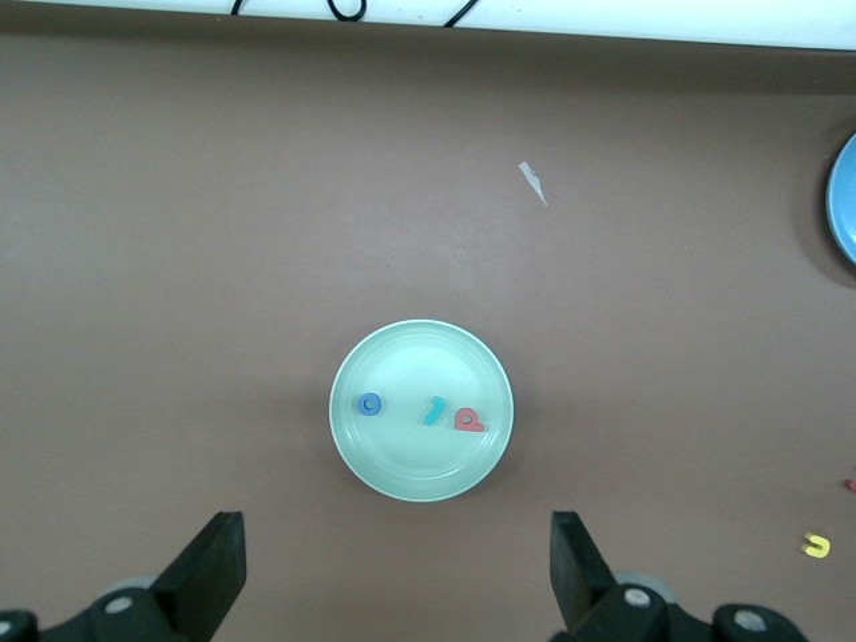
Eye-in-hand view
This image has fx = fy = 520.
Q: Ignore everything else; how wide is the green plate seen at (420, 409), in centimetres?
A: 19.8
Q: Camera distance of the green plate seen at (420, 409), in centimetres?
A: 57.6
